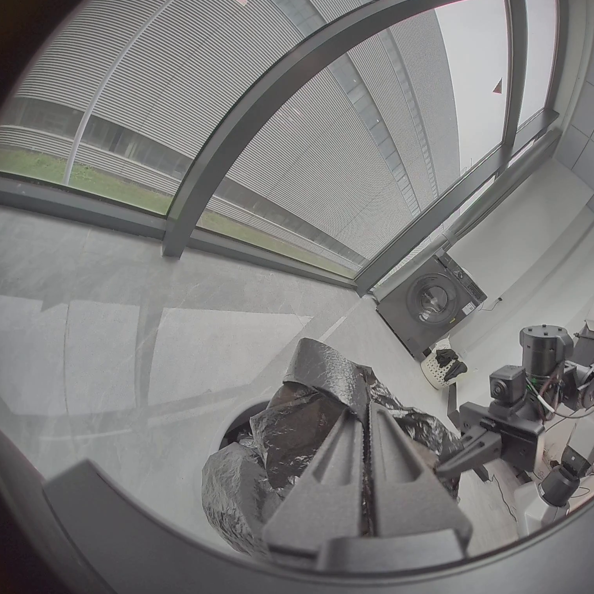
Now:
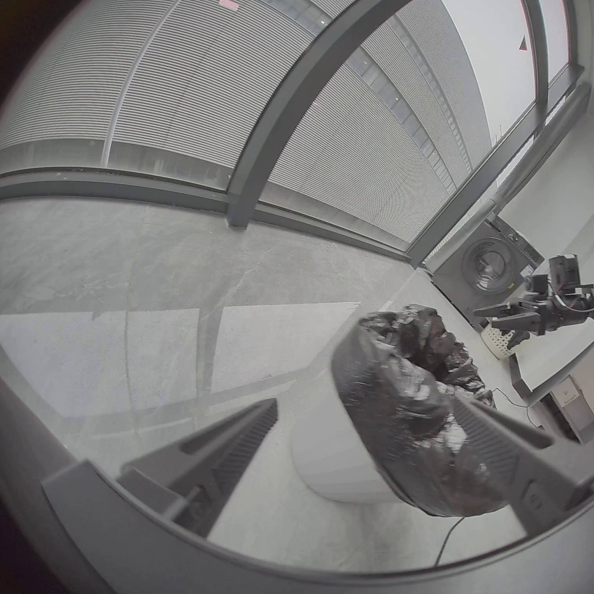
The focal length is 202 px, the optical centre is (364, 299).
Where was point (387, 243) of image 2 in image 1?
[334, 271]
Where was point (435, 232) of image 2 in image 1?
[383, 262]
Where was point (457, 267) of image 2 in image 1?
[402, 298]
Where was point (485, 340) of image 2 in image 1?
[424, 371]
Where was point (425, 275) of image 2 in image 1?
[371, 302]
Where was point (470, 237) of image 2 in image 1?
[417, 270]
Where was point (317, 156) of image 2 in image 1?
[260, 187]
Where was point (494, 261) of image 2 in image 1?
[439, 295]
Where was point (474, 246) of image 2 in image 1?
[420, 280]
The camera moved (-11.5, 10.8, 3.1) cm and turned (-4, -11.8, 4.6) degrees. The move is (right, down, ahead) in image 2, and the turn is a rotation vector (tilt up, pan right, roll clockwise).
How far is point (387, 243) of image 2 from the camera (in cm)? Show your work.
Same point in image 1: (334, 271)
Lens distortion: small
Without the rotation = (334, 271) rotated by (4, 11.8, -4.6) degrees = (373, 258)
Parallax in y = 258 - 243 = 15 px
Pixels from centre = 258 - 299 = -41 px
Depth = (focal length * move down - pixels from centre * move ahead) / parallax = (202 * 10.8 - (-41) * 3.1) / 15 = (2181.6 - (-127.1)) / 15 = 2308.7 / 15 = 153.9 cm
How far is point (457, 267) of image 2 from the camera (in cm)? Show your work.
Same point in image 1: (402, 298)
Lens distortion: too large to triangulate
Depth ~ 167.1 cm
